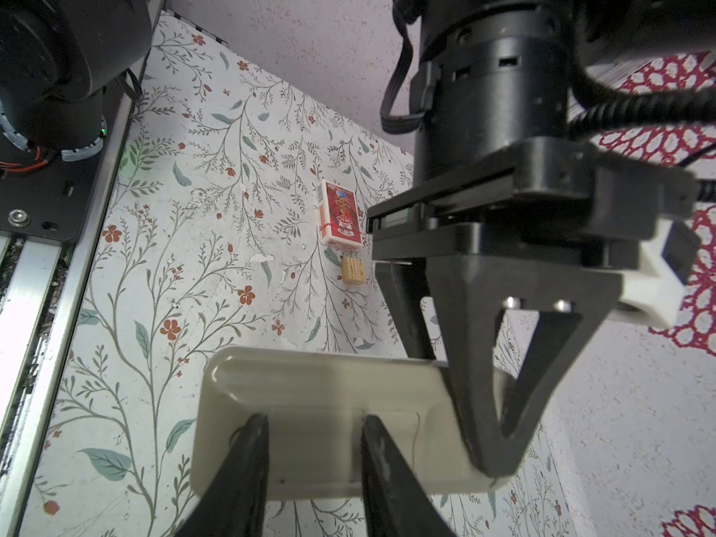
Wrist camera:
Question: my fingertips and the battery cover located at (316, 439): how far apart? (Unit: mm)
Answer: I'd put it at 4 mm.

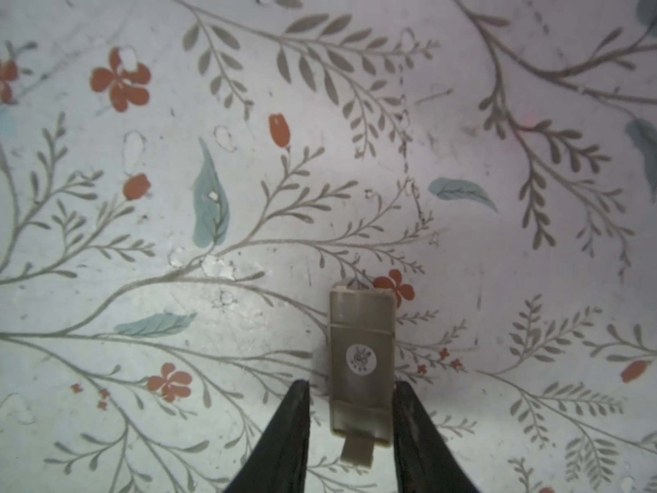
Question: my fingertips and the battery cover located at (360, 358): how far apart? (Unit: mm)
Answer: I'd put it at 13 mm.

